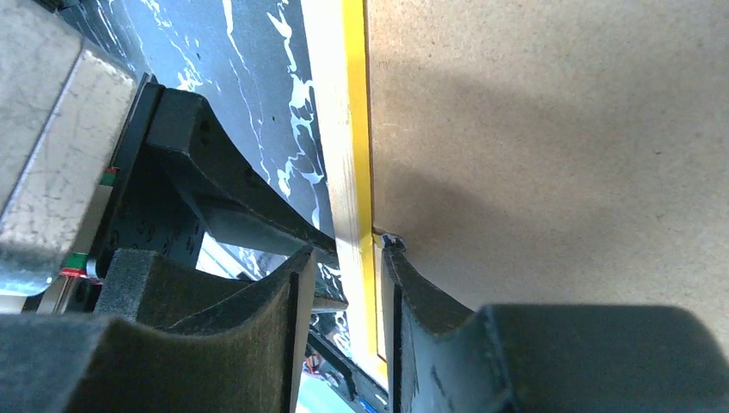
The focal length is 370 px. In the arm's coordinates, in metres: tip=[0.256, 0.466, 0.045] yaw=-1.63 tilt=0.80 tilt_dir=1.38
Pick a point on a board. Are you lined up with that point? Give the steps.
Board: at (560, 129)
Spot straight below the gripper: (368, 236)
Offset right in the image ≈ 0.052 m
Offset up in the image ≈ 0.072 m
Image right, in the arm's axes = (cos(yaw), sin(yaw)) = (cos(-1.63), sin(-1.63)) = (-0.059, -0.998)
Image up, in the arm's axes = (-sin(yaw), cos(yaw)) = (0.998, -0.059)
Move = offset right × image right + offset up × image up = 0.052 × (-0.059, -0.998) + 0.072 × (0.998, -0.059) = (0.069, -0.056) m
Target = tip + move = (0.256, 0.466) + (0.069, -0.056) = (0.325, 0.410) m
Distance to move = √(0.069² + (-0.056)²) = 0.089 m
Lined up (within 0.02 m)? 0.089 ≥ 0.02, so no
